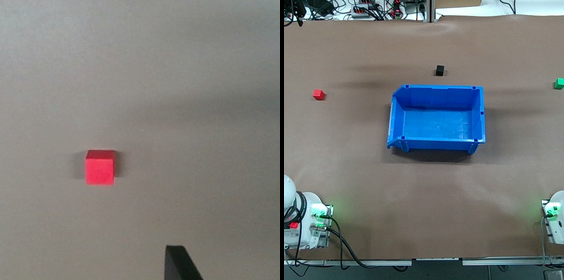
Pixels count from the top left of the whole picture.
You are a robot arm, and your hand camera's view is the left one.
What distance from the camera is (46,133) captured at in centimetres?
46.7

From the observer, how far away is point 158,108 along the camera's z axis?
18.16 inches

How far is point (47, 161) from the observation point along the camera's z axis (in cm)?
47.7

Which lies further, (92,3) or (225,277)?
(225,277)

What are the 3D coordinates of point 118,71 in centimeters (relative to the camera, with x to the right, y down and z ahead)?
(-2.5, -8.1, 44.7)

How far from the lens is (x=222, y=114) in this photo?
466mm

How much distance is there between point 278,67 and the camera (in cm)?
45.2

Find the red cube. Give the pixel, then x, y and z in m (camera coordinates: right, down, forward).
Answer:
(100, 167), at (-0.049, 0.034, 0.461)

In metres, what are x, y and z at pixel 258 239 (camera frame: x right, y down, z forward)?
(0.148, 0.126, 0.512)

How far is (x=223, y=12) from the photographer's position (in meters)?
0.43

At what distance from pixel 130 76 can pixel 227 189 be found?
0.18 m

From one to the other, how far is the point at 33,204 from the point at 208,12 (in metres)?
0.32

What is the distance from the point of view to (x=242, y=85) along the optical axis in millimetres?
457

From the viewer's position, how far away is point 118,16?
42.9 centimetres

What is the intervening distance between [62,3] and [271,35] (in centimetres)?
23.8

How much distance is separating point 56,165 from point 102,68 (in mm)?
138
